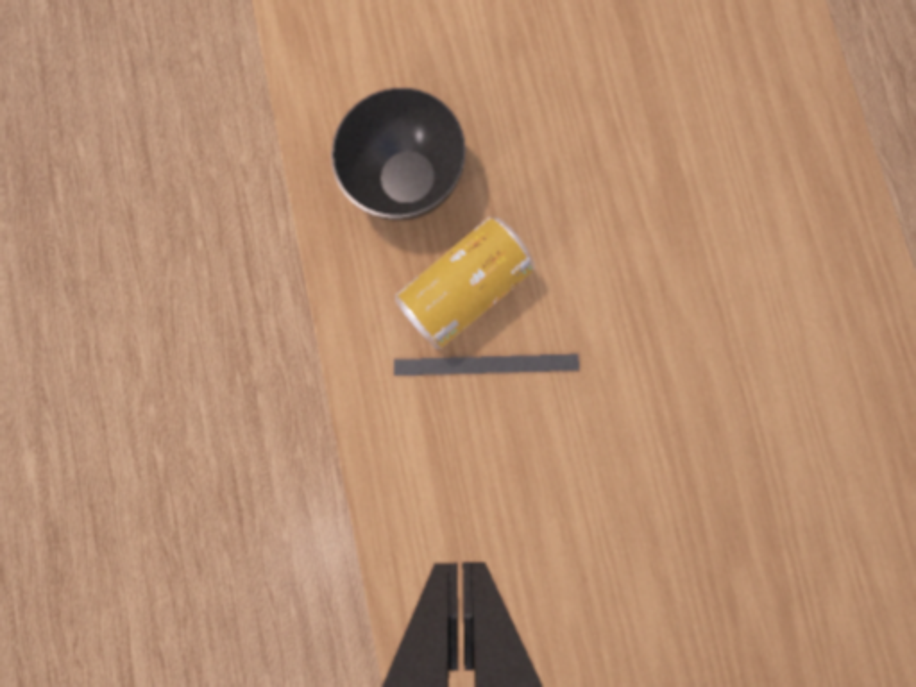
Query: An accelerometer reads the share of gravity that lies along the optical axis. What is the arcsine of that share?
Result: 83°.
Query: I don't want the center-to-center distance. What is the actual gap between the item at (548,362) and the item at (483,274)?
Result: 15 millimeters.
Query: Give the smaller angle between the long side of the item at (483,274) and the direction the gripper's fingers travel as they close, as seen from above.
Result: 39°.
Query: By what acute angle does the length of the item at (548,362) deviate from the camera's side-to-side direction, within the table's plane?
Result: 1°.
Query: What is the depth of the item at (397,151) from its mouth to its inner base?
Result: 56 millimeters.
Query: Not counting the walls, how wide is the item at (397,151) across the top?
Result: 123 millimeters.
